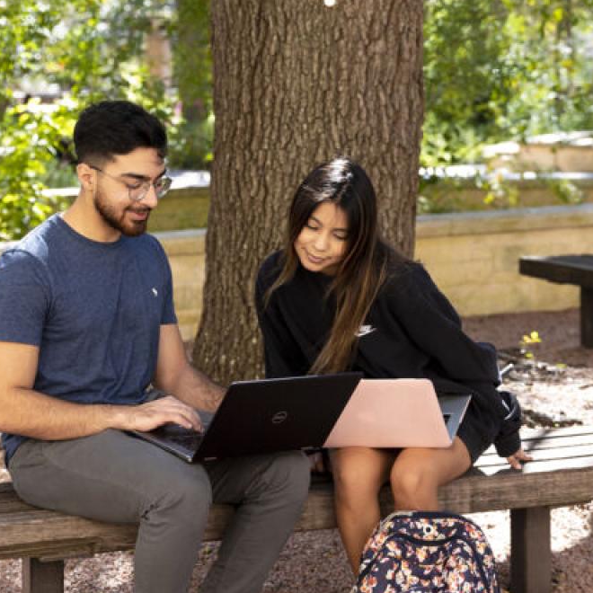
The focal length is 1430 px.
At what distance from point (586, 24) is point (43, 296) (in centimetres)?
1231

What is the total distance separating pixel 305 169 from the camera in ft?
17.1

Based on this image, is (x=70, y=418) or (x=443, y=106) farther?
(x=443, y=106)

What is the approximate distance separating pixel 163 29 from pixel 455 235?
8.77 ft

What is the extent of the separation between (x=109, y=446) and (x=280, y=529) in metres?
0.50

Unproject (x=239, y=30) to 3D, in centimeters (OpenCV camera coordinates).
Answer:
(-21, -97, 522)

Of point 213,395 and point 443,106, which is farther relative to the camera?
point 443,106

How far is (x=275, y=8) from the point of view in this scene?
5133mm

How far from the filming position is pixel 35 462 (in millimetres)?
3579

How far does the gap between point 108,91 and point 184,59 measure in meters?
0.61

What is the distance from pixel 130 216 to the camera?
364 cm

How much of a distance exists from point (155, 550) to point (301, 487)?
0.45 metres

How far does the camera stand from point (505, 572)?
4560 millimetres

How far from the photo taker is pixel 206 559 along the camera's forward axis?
466 cm

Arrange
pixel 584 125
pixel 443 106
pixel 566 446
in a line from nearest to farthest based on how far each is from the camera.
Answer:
pixel 566 446 < pixel 443 106 < pixel 584 125

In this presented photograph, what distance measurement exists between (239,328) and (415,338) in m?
1.63

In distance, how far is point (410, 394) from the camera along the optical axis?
3.72m

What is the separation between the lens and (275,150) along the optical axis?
521 cm

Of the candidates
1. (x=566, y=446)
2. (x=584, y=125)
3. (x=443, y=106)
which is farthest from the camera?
(x=584, y=125)

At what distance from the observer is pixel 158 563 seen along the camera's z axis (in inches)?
134

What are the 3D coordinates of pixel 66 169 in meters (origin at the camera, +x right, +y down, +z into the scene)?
(-2.01, -1.11, 12.40)

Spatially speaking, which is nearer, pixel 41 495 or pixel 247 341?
pixel 41 495

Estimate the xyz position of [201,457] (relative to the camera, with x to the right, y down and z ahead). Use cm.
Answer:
(-23, 39, 345)
